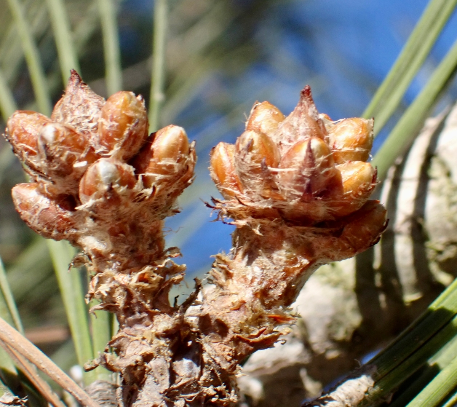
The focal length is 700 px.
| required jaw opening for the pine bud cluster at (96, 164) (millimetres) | 14 |
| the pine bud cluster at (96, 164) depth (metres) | 0.054 |
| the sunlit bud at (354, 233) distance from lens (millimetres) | 59 |
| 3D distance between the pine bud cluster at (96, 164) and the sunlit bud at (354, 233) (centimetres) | 2.2 |
